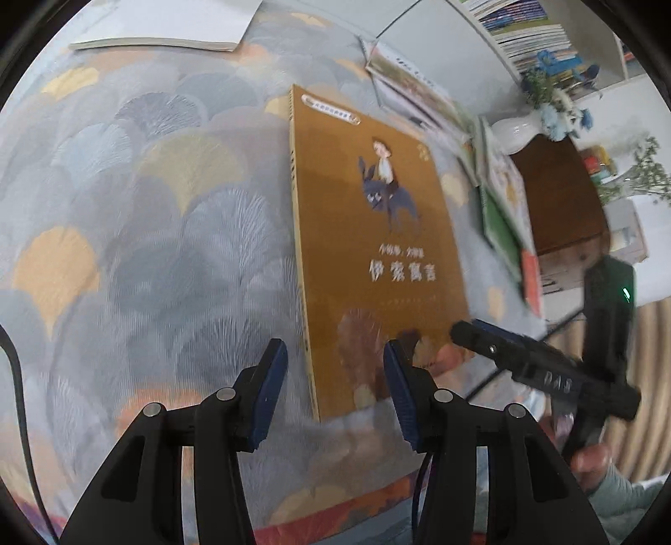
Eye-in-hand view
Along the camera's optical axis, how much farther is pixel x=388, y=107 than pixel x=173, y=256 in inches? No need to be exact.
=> 5
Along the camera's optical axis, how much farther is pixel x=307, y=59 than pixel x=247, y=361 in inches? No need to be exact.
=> 3
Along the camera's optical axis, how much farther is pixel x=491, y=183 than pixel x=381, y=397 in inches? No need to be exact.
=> 5
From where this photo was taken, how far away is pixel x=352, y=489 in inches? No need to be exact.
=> 5
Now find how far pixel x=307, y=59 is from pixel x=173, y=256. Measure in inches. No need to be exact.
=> 9
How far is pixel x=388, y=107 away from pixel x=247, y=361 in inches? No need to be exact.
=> 10
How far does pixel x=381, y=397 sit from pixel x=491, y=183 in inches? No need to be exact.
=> 11
